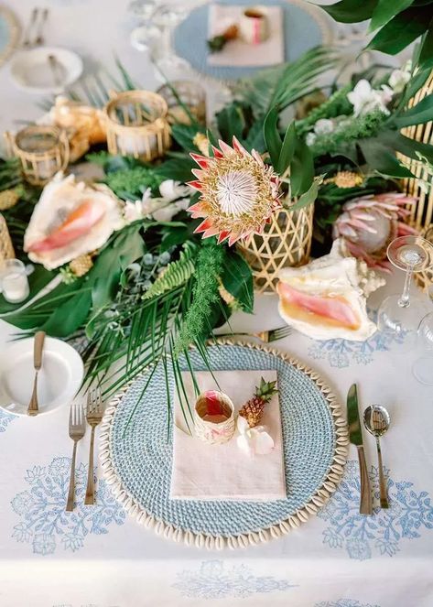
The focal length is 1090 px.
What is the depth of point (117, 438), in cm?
170.5
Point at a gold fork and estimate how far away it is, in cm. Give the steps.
Location: (92, 422)
Edges: (89, 504), (95, 388)
Apparent size = sqrt((95 - 89)^2 + (504 - 388)^2) = 116 px
True size ≈ 18.5 cm
Distance = focal length * true size / apparent size = 1090 * 18.5 / 116 = 173.8 cm
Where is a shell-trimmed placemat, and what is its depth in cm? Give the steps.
Location: (222, 518)
Edges: (102, 467), (347, 438)
Apparent size = sqrt((347 - 102)^2 + (467 - 438)^2) = 247 px
True size ≈ 37.9 cm
Distance = focal length * true size / apparent size = 1090 * 37.9 / 247 = 167.3 cm
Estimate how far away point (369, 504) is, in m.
1.63
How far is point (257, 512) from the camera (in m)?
1.62
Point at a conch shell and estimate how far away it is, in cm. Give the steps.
Location: (329, 297)
Edges: (278, 294), (384, 284)
Apparent size = sqrt((384 - 278)^2 + (294 - 284)^2) = 106 px
True size ≈ 17.5 cm
Distance = focal length * true size / apparent size = 1090 * 17.5 / 106 = 180.0 cm
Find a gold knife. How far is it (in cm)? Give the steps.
Location: (360, 447)
Edges: (351, 386), (368, 514)
Apparent size = sqrt((368 - 351)^2 + (514 - 386)^2) = 129 px
True size ≈ 20.1 cm
Distance = focal length * true size / apparent size = 1090 * 20.1 / 129 = 169.8 cm
